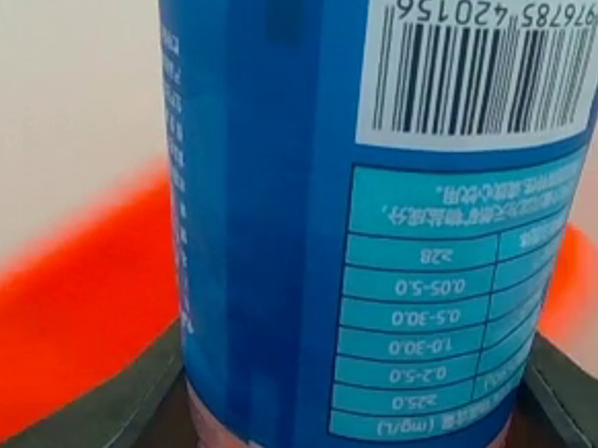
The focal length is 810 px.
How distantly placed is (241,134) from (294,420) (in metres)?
0.036

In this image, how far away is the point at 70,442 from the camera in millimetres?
87

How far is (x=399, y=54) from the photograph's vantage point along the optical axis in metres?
0.074

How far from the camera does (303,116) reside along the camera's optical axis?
79 mm

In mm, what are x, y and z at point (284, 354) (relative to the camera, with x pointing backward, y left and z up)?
(-93, 2, -15)

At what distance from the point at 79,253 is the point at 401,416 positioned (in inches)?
17.73

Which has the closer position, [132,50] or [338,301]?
[338,301]

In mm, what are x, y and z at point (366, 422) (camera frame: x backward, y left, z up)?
(-95, -8, -23)

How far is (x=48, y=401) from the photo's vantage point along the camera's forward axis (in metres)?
0.506

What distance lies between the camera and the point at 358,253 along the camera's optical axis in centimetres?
8.5

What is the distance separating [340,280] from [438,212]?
0.013 metres

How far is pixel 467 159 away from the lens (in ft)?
0.263

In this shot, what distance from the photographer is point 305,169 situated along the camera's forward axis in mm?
82

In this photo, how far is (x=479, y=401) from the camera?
3.83 inches

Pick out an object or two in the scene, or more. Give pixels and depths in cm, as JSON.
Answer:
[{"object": "bin", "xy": [3, 329], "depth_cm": 49.5}]

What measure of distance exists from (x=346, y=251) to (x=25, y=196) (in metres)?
0.734
